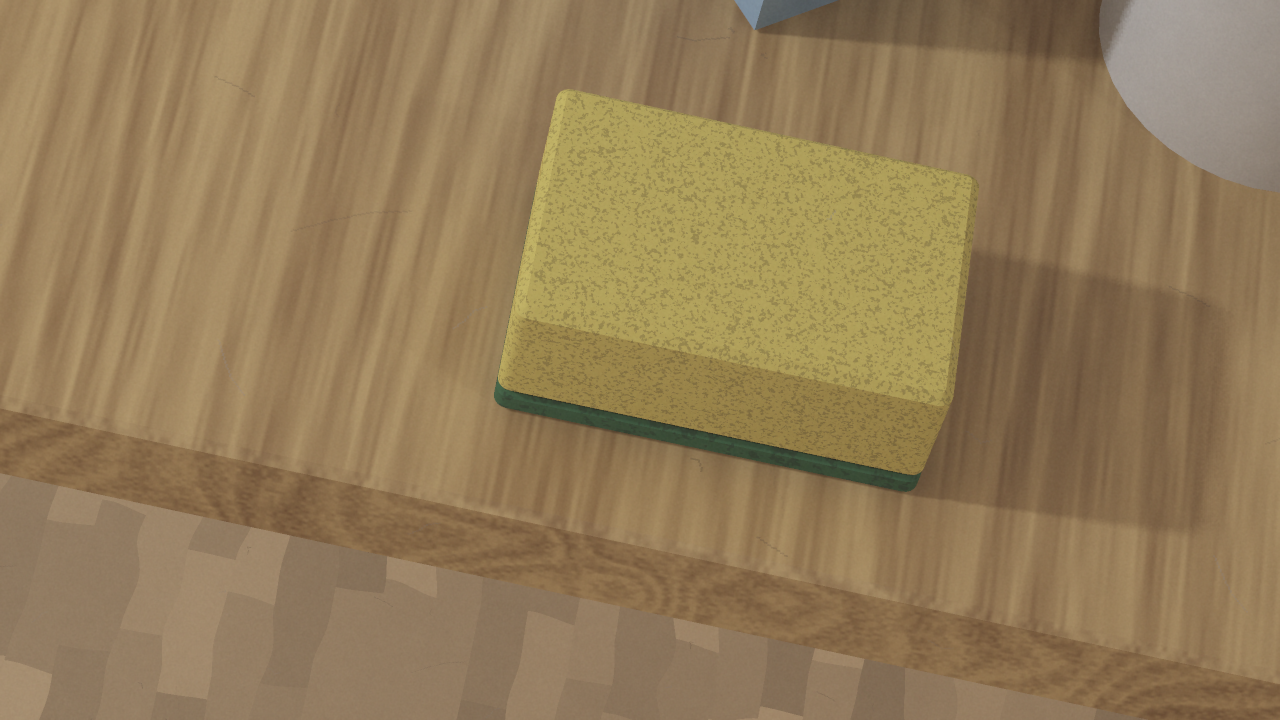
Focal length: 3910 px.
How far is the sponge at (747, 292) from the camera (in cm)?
80.7
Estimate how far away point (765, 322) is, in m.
0.801
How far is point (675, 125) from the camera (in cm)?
82.4
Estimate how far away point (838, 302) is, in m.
0.806
